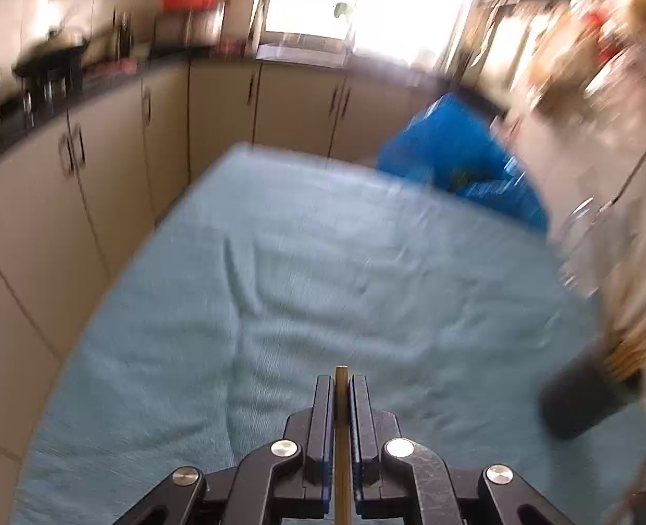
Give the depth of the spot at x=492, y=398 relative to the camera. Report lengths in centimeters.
24.8 centimeters.
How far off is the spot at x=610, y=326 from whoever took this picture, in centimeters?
18.7 centimeters.
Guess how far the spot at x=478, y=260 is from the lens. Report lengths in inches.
15.9 inches.
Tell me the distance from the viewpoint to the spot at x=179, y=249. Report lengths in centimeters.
31.9 centimeters.
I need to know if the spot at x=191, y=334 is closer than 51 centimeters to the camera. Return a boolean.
True
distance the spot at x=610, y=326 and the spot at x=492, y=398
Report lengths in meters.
0.132 meters.
